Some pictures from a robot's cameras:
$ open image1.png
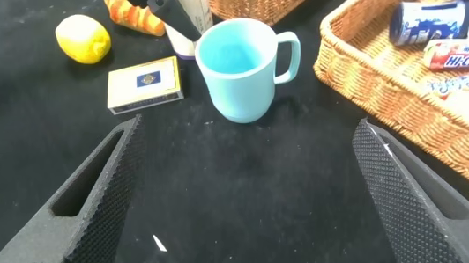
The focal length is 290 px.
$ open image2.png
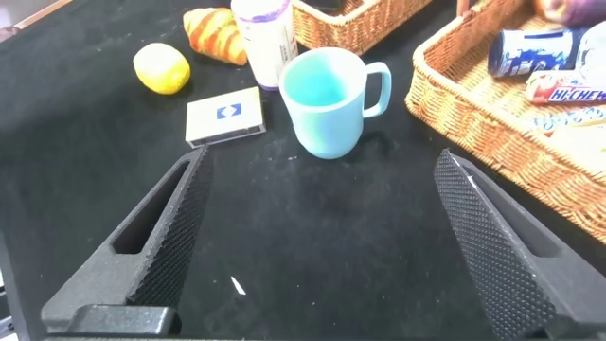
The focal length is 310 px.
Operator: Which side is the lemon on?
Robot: Left
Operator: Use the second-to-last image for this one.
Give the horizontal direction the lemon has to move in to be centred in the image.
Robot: Right
